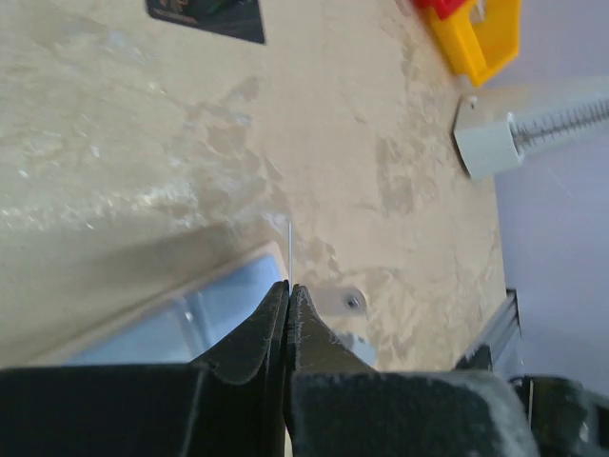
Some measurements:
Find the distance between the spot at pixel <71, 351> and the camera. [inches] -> I'd say 6.3 inches.
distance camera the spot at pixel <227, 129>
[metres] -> Roughly 0.228 metres.
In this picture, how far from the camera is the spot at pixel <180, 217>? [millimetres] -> It's roughly 202 millimetres from the lens.
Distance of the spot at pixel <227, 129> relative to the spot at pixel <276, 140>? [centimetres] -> About 4.1 centimetres.
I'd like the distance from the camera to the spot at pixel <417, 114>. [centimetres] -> Somewhere near 42.8 centimetres.
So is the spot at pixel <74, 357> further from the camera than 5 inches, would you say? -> yes
